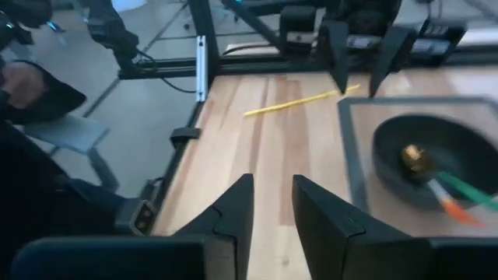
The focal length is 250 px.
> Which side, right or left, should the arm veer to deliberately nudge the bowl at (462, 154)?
Right.
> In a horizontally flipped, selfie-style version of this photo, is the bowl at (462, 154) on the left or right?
Left.
